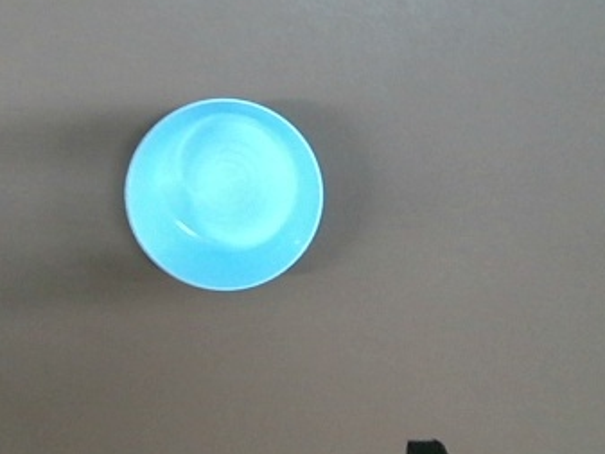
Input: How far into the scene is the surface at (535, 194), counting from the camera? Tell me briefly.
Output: Somewhere near 18.8 inches.
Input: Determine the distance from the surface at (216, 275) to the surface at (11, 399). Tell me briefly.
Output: About 7.3 inches.
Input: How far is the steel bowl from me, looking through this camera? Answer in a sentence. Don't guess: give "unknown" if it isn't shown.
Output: unknown
